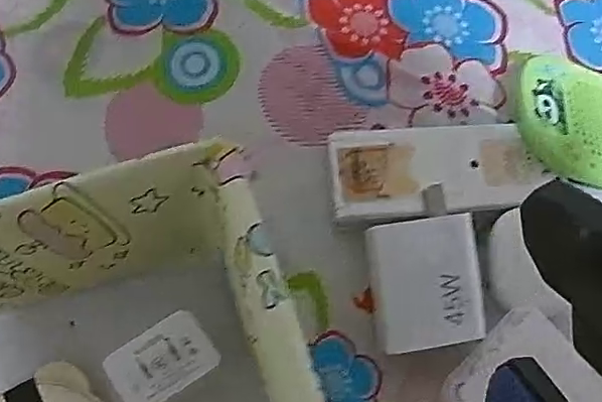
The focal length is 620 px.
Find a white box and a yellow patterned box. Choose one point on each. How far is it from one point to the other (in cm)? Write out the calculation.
White box: at (424, 264), depth ≈ 25.5 cm
Yellow patterned box: at (177, 205), depth ≈ 23.5 cm
Gap in the image plane ≈ 10.6 cm
Depth gap = 25.5 - 23.5 = 2.0 cm
Distance = √(gap in the image plane² + depth gap²) = √(10.6² + 2.0²) = 10.8 cm
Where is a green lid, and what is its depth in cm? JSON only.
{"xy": [580, 123], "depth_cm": 28.6}
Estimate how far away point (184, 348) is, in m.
0.23
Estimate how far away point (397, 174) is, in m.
0.29
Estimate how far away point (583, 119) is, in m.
0.29
